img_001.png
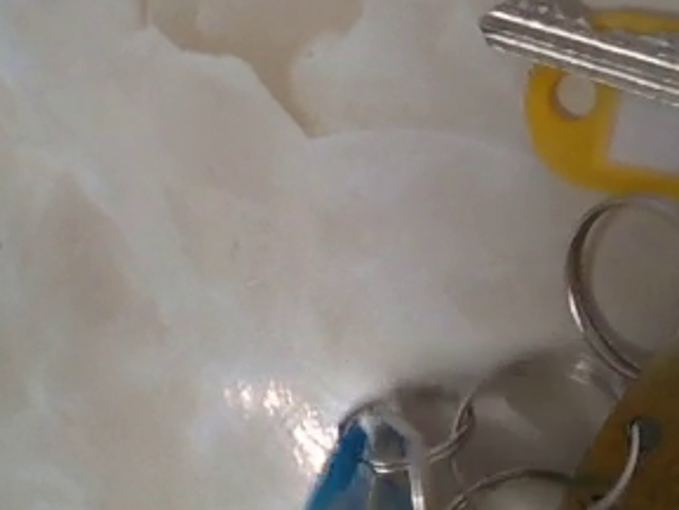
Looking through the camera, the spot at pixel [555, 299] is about 11.7 centimetres away.
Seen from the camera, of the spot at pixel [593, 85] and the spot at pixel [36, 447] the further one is the spot at pixel [36, 447].
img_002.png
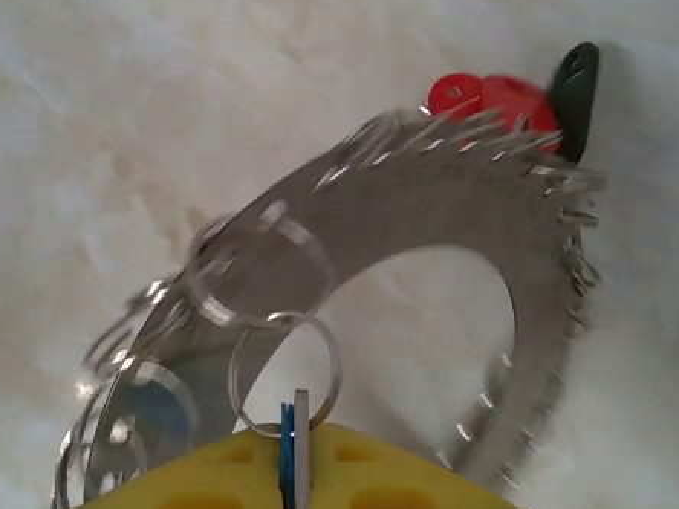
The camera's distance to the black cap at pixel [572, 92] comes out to 19.1 centimetres.
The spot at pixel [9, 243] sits 22.4 centimetres from the camera.
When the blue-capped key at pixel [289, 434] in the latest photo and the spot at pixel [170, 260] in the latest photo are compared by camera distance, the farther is the spot at pixel [170, 260] in the latest photo.
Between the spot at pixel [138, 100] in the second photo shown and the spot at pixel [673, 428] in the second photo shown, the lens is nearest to the spot at pixel [673, 428] in the second photo shown.
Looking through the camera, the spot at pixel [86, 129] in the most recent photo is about 22.2 centimetres away.
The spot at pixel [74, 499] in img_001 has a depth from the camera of 15.7 centimetres.
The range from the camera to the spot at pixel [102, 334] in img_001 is 15.2 centimetres.
